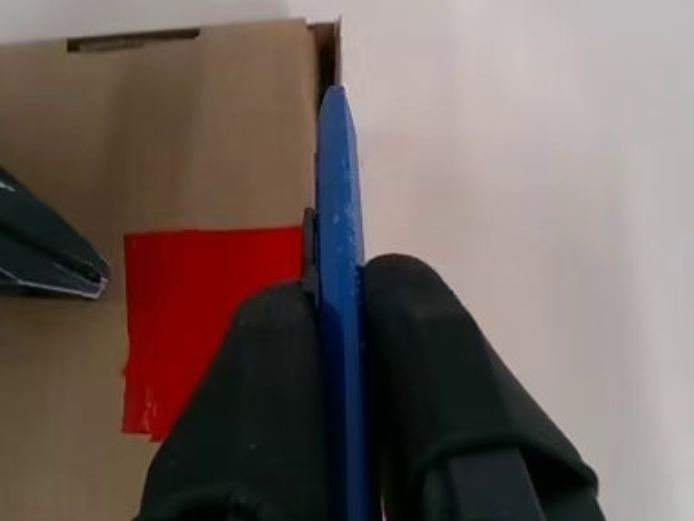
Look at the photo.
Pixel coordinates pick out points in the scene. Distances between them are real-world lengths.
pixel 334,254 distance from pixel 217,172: 3.1 in
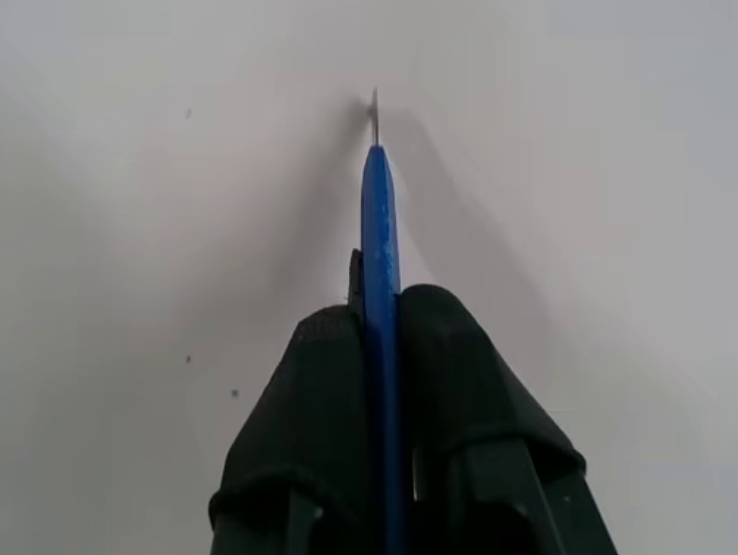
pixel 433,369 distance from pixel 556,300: 3.6 in
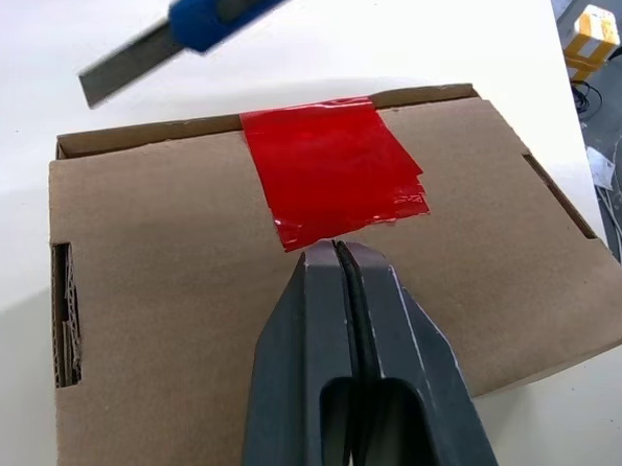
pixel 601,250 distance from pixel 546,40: 10.1 in
